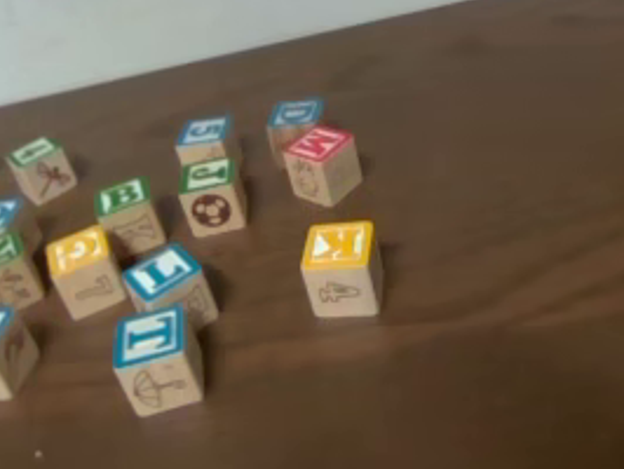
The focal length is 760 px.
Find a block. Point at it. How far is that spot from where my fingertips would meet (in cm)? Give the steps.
Where the fingertips would meet: pixel (291, 423), depth ≈ 9.5 cm
Block: pixel (156, 355), depth ≈ 30.5 cm
Ahead = object depth - fingertip depth = 30.5 - 9.5 = 21.0 cm
Right of the fingertips ≈ -5.5 cm
Down from the fingertips ≈ 5.0 cm
Total distance = √(ahead² + right² + down²) = √(21.0² + (-5.5)² + 5.0²) = 22.3 cm
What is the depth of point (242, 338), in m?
0.35
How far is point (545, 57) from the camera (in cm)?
49.9
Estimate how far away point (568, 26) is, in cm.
53.0
